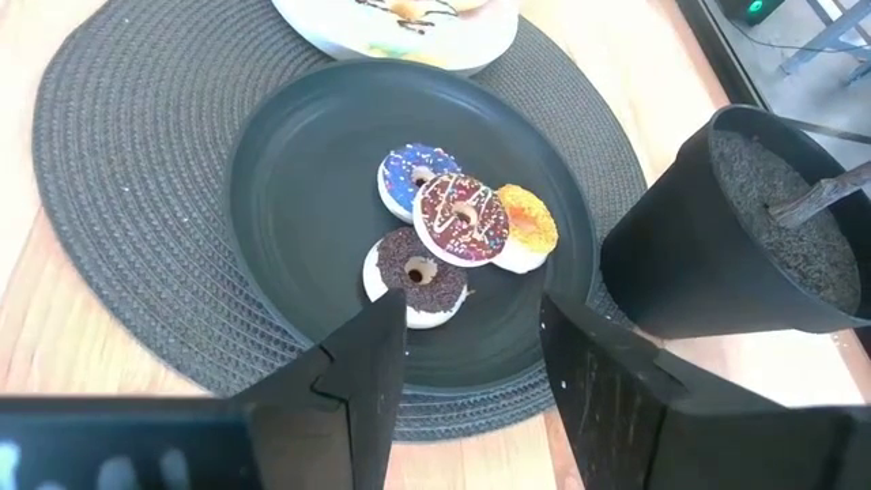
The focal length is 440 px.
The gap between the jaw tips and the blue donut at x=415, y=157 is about 15.4 centimetres.
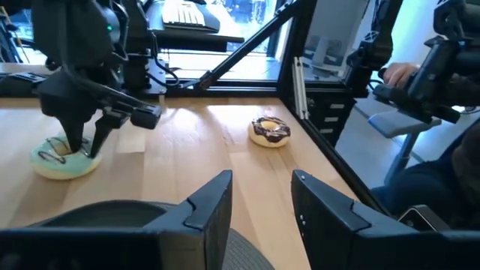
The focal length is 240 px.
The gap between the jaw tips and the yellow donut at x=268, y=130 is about 36.2 centimetres.
